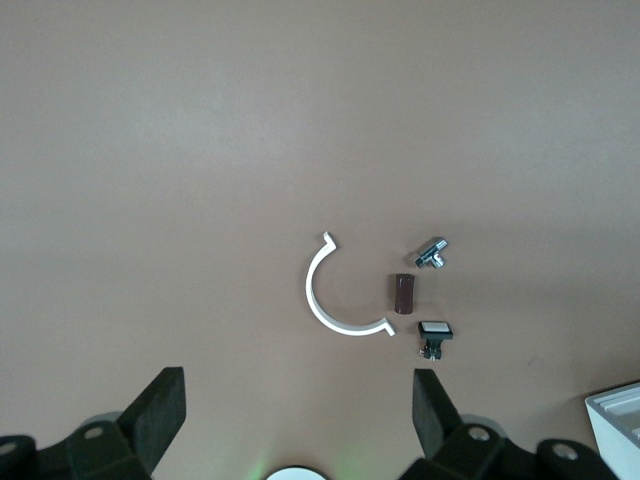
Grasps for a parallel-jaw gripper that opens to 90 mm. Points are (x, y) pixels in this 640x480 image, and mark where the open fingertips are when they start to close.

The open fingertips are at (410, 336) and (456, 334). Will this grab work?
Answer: Yes

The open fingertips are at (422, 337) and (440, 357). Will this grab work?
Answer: No

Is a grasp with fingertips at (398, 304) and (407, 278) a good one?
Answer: No

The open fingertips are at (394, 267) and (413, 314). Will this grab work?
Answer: Yes

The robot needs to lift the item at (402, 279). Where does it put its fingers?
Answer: [[389, 290], [417, 292]]

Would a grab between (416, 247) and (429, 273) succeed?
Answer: Yes

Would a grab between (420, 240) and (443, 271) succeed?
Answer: Yes

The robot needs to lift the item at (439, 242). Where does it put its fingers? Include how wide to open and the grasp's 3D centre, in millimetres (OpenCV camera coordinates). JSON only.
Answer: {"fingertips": [[422, 240], [442, 269]], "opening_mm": 59, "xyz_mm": [176, 18, 622]}

